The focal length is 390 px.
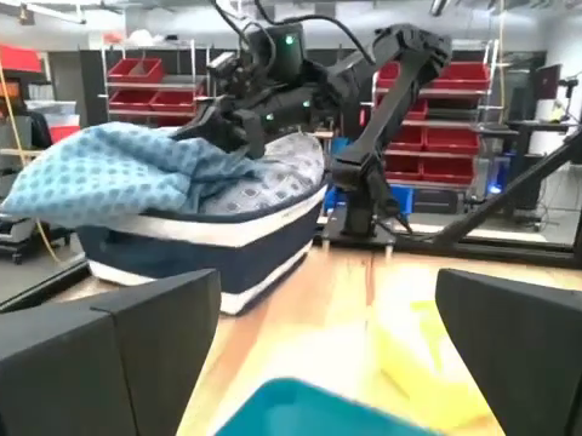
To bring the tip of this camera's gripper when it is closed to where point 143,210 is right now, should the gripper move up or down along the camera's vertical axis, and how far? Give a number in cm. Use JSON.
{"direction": "up", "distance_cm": 2.8}

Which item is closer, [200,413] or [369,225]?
[200,413]

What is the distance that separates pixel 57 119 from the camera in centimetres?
235.7

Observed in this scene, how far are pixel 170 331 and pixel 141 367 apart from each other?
0.011m

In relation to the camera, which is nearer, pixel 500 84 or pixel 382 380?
pixel 382 380

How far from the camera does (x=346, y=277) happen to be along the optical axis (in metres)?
0.562

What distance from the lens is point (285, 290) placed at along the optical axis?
52.5 cm

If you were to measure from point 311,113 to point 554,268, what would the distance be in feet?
1.492

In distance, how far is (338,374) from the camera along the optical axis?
0.360 metres

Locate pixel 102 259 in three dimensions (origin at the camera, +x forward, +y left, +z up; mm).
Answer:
(449, 215, -48)

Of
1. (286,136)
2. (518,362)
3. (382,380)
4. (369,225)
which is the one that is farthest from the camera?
(369,225)

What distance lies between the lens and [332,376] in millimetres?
358

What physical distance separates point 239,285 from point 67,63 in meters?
5.422

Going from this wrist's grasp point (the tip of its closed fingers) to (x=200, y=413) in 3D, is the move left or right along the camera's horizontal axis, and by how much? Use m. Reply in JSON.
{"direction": "left", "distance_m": 0.084}

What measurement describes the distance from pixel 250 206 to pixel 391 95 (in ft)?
1.164

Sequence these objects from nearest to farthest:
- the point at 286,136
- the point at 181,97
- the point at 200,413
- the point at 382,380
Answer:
the point at 200,413 → the point at 382,380 → the point at 286,136 → the point at 181,97

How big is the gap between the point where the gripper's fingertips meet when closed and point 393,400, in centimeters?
26.8

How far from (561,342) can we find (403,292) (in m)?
0.482

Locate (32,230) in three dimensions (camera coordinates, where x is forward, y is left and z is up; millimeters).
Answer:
(2569, 1692, -83)

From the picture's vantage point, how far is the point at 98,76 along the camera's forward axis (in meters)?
4.678

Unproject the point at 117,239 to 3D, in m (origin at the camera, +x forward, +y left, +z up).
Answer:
(0.422, 0.186, -0.023)

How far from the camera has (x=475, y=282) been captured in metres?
0.086

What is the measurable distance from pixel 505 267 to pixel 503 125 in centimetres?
333.3

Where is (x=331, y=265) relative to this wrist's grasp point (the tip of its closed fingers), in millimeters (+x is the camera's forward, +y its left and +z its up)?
(496, -51, -54)

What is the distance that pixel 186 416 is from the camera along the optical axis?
30.9 centimetres

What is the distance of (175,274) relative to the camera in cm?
42.6

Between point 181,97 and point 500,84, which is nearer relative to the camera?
point 500,84
